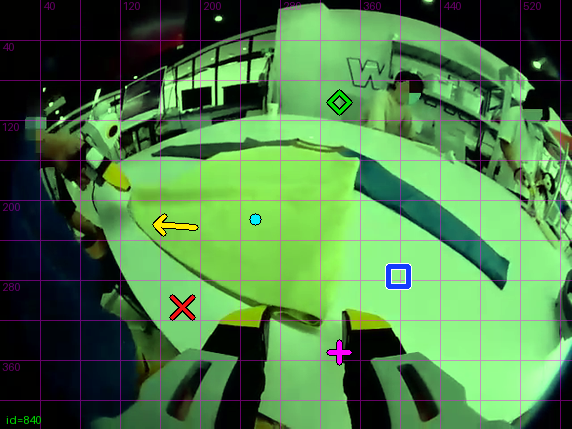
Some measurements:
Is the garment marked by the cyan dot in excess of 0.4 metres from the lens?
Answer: nope
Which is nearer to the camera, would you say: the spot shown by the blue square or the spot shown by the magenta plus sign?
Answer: the spot shown by the magenta plus sign
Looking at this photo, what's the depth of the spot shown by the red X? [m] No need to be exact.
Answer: ~0.14 metres
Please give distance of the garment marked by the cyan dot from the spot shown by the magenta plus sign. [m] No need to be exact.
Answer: ~0.19 metres
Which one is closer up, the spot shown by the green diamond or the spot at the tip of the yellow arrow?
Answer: the spot at the tip of the yellow arrow
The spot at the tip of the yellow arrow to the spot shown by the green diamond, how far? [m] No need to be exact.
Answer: ~2.90 metres
